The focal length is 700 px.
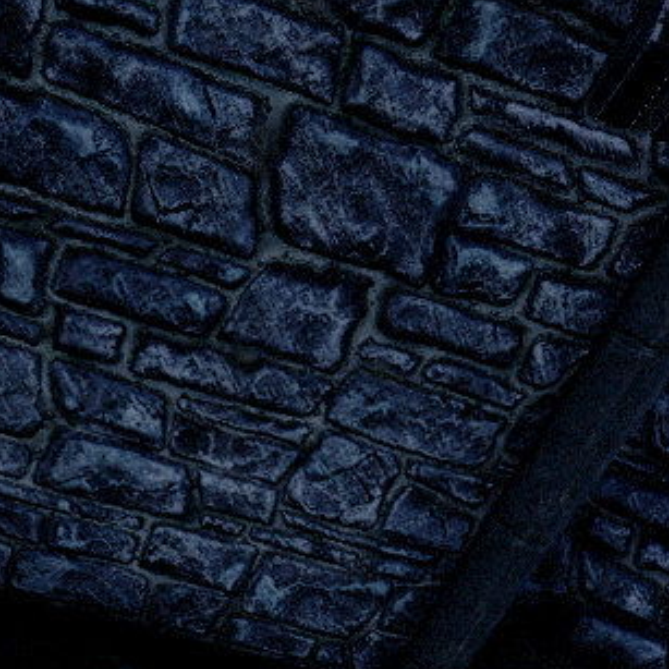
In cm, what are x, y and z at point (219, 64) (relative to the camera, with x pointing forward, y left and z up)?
(345, 55, 120)

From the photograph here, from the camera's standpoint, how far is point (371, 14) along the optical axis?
3426 mm

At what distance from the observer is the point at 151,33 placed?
133 inches

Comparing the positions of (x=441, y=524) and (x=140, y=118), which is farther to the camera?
(x=441, y=524)

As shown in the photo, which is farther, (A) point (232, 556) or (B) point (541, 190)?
(A) point (232, 556)

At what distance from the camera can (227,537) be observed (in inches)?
176

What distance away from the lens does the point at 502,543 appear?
440 cm

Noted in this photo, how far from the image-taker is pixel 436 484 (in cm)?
440

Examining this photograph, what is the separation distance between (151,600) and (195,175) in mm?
2909

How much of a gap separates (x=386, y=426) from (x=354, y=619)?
1.62 meters

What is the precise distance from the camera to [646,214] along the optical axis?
386cm

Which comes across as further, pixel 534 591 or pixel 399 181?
pixel 534 591

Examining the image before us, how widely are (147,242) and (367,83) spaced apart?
1.31 m

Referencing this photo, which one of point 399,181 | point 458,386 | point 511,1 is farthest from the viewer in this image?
point 458,386

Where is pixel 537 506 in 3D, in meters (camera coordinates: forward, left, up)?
(4.26, -1.21, -1.07)

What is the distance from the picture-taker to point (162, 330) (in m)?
3.89

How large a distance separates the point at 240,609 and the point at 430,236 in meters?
2.84

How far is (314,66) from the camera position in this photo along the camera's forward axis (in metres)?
3.49

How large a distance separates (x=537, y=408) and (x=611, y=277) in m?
0.81

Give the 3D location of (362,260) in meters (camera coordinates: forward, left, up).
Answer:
(3.84, -0.13, 0.36)

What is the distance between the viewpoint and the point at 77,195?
3598 mm

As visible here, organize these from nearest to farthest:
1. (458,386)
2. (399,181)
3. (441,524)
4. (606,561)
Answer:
(399,181) → (458,386) → (441,524) → (606,561)

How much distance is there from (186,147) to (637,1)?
81.0 inches
